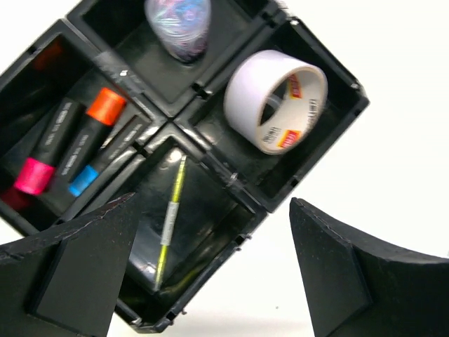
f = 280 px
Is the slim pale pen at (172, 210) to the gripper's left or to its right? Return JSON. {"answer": "left"}
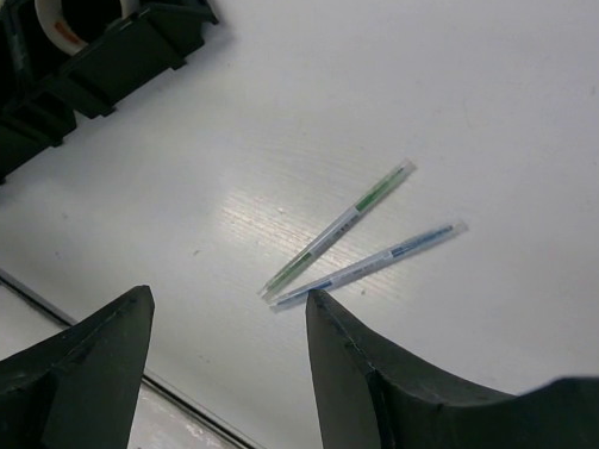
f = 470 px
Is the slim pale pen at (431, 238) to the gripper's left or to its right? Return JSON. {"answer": "right"}
